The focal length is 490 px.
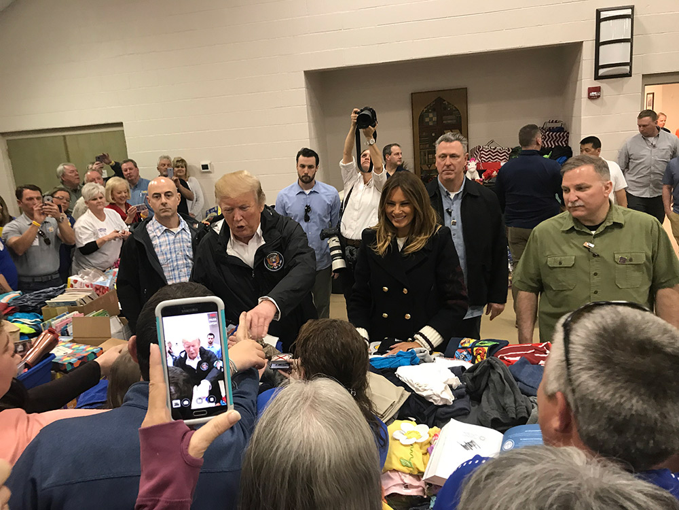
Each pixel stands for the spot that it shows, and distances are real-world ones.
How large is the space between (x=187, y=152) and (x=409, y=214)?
5.42 meters

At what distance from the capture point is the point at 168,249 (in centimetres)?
293

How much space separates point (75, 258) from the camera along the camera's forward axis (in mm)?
4340

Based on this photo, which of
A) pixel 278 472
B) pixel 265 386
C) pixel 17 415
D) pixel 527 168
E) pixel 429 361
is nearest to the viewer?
pixel 278 472

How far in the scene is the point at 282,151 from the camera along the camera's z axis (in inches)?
268

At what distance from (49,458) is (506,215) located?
444 cm

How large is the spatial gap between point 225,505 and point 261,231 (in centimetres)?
162

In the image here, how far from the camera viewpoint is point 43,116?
7.46 meters

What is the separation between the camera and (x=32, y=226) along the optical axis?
4051 mm

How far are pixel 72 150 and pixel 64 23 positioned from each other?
5.91 ft

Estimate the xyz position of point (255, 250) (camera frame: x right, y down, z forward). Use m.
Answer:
(-0.42, -0.02, 2.44)

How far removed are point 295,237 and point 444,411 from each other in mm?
1129

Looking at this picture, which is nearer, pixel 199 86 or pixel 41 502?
pixel 41 502

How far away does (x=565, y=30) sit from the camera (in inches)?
233

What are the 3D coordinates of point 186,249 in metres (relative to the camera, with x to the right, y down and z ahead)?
(-0.93, -0.04, 2.99)

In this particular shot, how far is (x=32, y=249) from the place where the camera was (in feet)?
13.6

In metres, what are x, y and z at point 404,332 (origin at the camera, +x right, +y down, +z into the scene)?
(0.34, 0.41, 2.58)

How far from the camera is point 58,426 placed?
3.14 ft

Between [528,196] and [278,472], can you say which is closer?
[278,472]

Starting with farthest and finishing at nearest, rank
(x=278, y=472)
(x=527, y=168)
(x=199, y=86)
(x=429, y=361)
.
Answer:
(x=199, y=86) → (x=527, y=168) → (x=429, y=361) → (x=278, y=472)

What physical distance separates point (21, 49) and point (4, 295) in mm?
5322

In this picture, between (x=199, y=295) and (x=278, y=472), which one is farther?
(x=199, y=295)

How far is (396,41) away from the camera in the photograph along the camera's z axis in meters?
6.33
